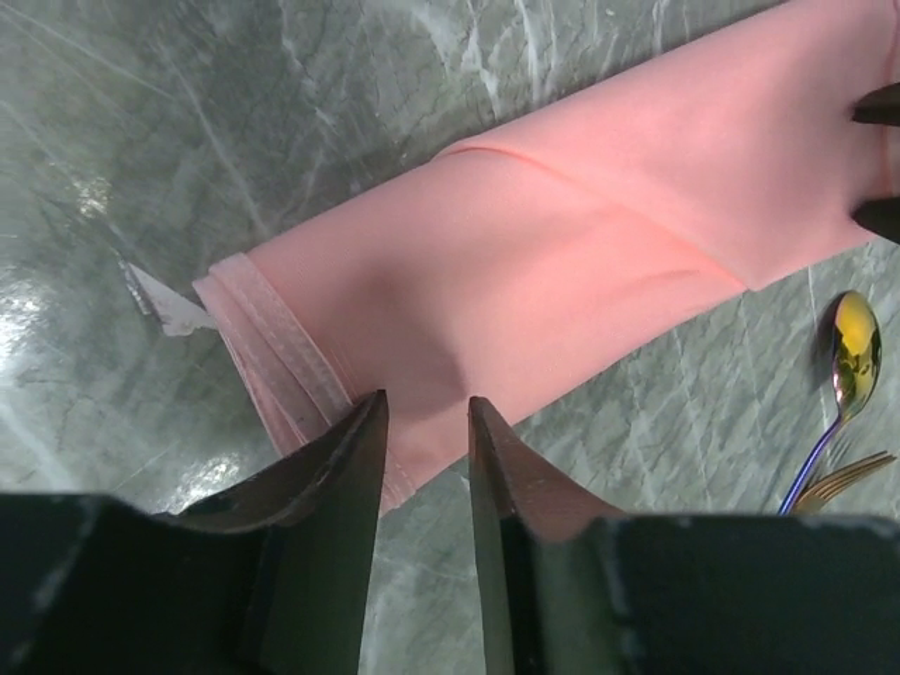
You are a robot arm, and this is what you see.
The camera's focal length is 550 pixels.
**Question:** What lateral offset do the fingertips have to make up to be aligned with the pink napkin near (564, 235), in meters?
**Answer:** right by 0.04 m

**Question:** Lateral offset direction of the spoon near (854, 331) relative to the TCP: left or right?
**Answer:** right

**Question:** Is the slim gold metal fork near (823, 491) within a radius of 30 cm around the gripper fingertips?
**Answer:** yes

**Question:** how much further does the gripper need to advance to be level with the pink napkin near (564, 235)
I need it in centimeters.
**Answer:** 4 cm

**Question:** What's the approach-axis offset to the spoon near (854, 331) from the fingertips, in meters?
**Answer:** 0.08 m

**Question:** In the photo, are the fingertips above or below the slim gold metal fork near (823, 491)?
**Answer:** above

